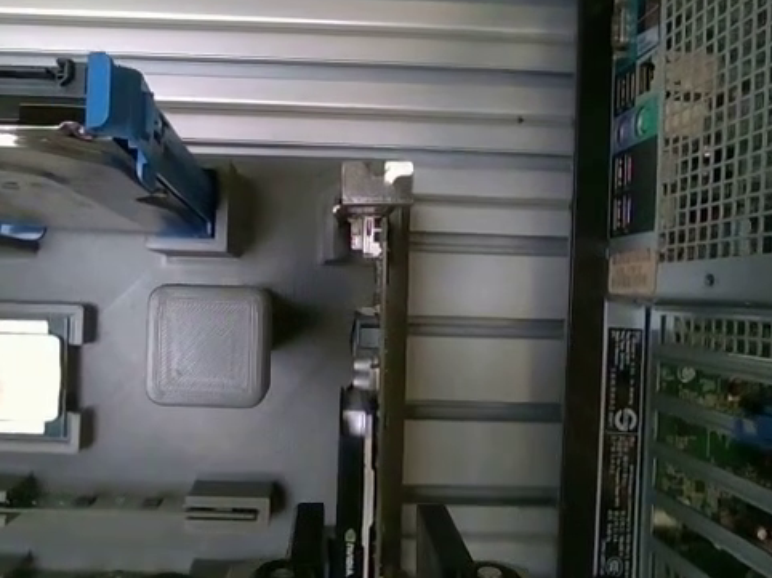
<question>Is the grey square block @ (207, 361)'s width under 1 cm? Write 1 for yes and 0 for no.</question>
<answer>0</answer>
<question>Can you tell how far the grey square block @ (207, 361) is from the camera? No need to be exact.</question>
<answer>15 cm</answer>
